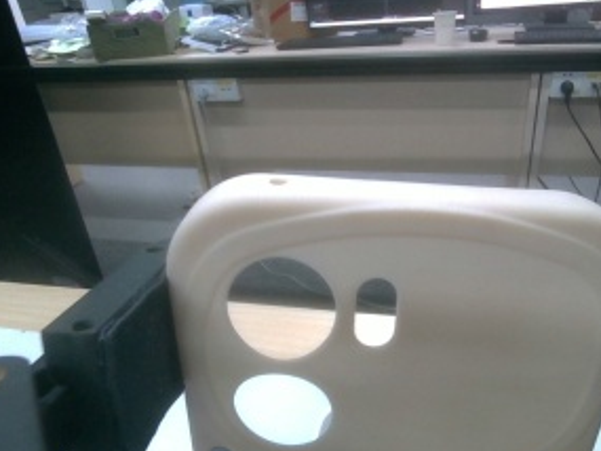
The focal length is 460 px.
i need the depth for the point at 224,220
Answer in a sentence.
Seen from the camera, the point at 224,220 lies at a depth of 77 millimeters.

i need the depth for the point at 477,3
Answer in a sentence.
Seen from the camera, the point at 477,3 lies at a depth of 1579 millimeters.

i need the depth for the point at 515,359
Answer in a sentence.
Seen from the camera, the point at 515,359 lies at a depth of 75 millimeters.

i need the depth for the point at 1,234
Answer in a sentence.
Seen from the camera, the point at 1,234 lies at a depth of 1471 millimeters.

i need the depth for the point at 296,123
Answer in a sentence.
Seen from the camera, the point at 296,123 lies at a depth of 1621 millimeters.

